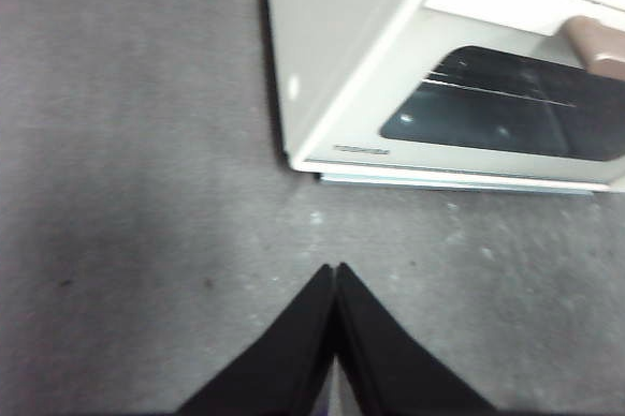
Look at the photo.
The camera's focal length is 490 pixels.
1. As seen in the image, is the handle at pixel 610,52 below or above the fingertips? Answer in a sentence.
The handle at pixel 610,52 appears above the fingertips in the image.
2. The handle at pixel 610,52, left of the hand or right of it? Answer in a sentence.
With the gripper as reference, the handle at pixel 610,52 sits to the right.
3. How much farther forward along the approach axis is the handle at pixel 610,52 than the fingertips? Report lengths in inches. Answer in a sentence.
The axial distance from the jaws to the handle at pixel 610,52 is 4.7 in.
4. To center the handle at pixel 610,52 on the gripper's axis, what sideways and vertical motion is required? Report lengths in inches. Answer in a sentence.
To line the gripper up with the handle at pixel 610,52 in its own frame, it should move 4.8 in to the right and 1.5 in up.
